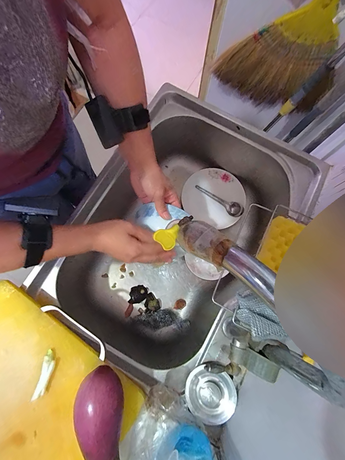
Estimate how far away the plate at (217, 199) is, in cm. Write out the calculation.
Endpoints: (181, 199), (246, 199)
True span: about 19.2 cm
Apparent span = 246 - 181 = 65 px
Focal length: about 220 px
Depth = focal length * true span / apparent span = 220 * 19.2 / 65 = 65.0 cm
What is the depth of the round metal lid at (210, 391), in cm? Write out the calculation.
Endpoints: (204, 364), (204, 424)
True span: about 10.2 cm
Apparent span = 424 - 364 = 60 px
Depth = focal length * true span / apparent span = 220 * 10.2 / 60 = 37.4 cm
